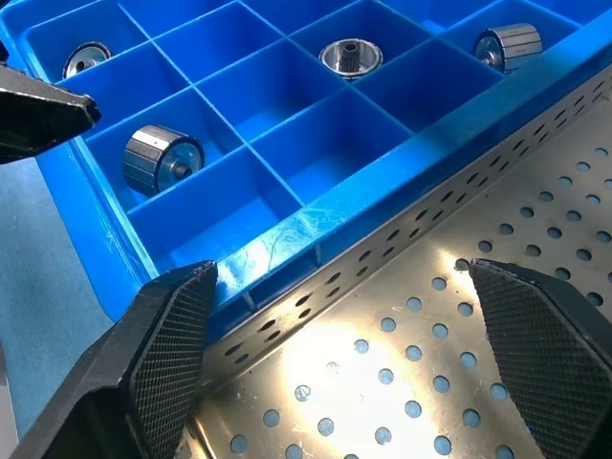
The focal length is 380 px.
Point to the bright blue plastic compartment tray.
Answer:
[316,225]

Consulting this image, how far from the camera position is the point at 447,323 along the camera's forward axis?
0.16 m

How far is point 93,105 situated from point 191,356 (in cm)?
5.6

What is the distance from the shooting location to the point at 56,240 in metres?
0.20

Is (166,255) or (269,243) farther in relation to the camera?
(166,255)

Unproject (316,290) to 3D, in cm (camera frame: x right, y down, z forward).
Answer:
(0.6, 2.4, 14.3)

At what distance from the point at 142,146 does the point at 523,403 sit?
0.17m

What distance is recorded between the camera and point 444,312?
6.51 inches

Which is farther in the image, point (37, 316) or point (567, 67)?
point (37, 316)

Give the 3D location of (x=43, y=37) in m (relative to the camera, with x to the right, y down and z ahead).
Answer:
(-0.147, -0.109, 0.214)

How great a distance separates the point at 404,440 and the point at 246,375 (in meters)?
0.07

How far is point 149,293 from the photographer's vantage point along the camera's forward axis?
7.4 centimetres

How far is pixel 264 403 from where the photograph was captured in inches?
5.93

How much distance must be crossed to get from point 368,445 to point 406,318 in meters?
0.05

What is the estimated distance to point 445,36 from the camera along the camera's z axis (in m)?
0.19

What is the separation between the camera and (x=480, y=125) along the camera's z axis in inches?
5.34

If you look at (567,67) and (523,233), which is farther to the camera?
(523,233)

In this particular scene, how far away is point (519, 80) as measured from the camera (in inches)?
5.74

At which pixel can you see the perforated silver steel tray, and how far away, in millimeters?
(402,344), 160 millimeters

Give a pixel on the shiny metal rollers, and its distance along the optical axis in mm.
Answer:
(158, 158), 167 mm
